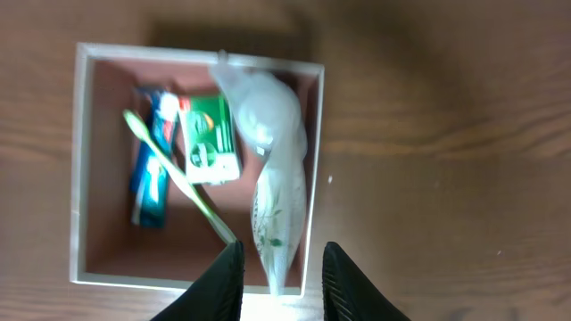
Q1. With the gripper opened to 20 mm, will the green soap pack located at (207, 121) fit between the fingers? Yes or no?
A1. no

Q2. distance camera the green soap pack located at (207, 121)
A2. 290 mm

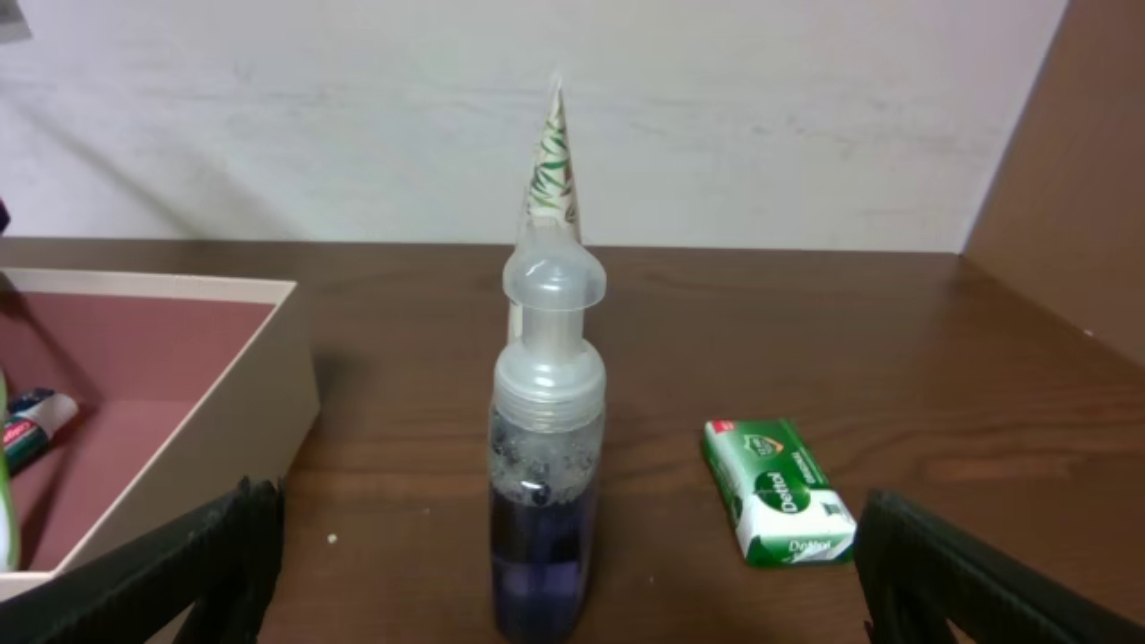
Q3. distance camera the green soap pack located at (793, 521)
A3. 282 mm

